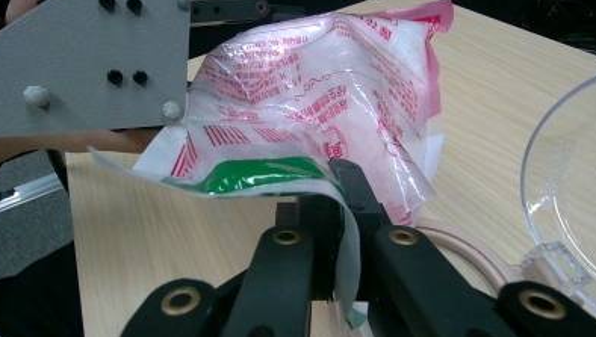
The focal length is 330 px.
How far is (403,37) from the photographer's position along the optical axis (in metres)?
0.163

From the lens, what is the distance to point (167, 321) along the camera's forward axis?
0.053 m

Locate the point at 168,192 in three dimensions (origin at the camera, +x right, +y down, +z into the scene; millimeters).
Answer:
(-120, 22, 303)

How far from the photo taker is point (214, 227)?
273 millimetres

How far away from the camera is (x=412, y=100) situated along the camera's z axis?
0.158 m

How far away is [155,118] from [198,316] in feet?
0.236

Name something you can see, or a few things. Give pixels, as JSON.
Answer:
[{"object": "clear round container", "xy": [574, 210]}, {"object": "pale ring", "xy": [469, 251]}]

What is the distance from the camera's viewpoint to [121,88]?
9.8 cm

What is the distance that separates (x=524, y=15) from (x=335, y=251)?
1.747m

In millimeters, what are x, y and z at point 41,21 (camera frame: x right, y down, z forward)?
(-68, -39, 85)

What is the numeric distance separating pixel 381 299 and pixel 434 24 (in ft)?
0.535

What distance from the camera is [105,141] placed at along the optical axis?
0.173m

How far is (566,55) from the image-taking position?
0.404 meters

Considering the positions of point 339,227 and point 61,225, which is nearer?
point 339,227

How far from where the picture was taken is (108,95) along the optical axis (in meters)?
0.097

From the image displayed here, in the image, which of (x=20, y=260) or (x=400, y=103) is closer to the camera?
(x=400, y=103)

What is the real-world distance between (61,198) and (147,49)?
4.684 ft

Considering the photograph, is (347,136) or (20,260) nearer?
(347,136)
